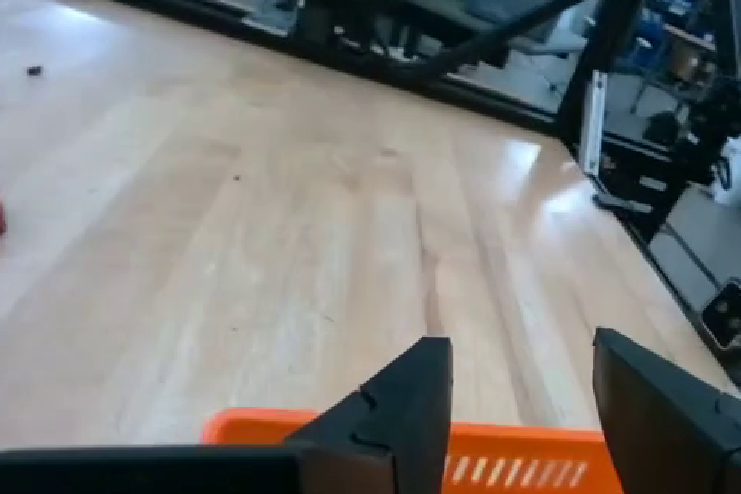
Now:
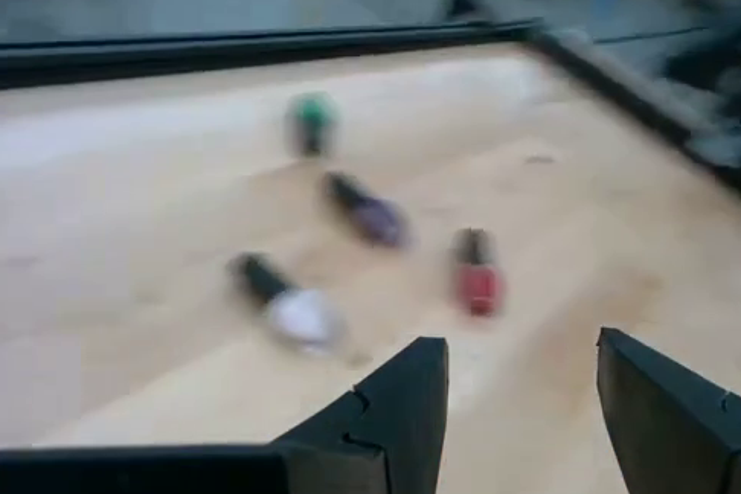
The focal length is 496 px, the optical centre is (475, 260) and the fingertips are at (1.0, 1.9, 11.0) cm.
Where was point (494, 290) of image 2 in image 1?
out of view
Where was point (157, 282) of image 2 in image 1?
out of view
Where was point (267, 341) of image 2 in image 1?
out of view
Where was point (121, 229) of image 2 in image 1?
out of view
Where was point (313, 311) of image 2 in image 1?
out of view
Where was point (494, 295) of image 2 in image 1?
[0, 214]
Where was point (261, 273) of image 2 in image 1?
out of view
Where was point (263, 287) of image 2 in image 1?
out of view
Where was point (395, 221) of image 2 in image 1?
out of view
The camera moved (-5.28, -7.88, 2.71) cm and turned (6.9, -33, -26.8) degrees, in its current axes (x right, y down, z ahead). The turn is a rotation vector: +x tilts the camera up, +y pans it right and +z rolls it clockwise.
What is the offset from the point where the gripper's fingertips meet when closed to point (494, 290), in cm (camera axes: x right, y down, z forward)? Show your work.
Match in image 1: out of view, so can't triangulate
Depth by eye ≈ 29.6 cm
Right of the camera = (x − centre x) × depth / focal length = (494 − 475) × 29.6 / 496 = 1.1 cm
Down from the camera = (y − centre y) × depth / focal length = (290 − 260) × 29.6 / 496 = 1.8 cm
Offset = (right, down, depth) − fingertips = (1.1, 1.8, 29.6) − (1.0, 1.9, 11.0) = (0.1, -0.1, 18.6) cm
If I closed now, would that point be between the fingertips? no
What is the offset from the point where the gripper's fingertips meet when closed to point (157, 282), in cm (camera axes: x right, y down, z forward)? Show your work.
Match in image 1: out of view, so can't triangulate
Depth by eye ≈ 22.8 cm
Right of the camera ≈ -14.8 cm
Down from the camera ≈ 1.1 cm
Offset = (right, down, depth) − fingertips = (-14.8, 1.1, 22.8) − (1.0, 1.9, 11.0) = (-15.8, -0.8, 11.8) cm
If I closed now, would that point be between the fingertips? no
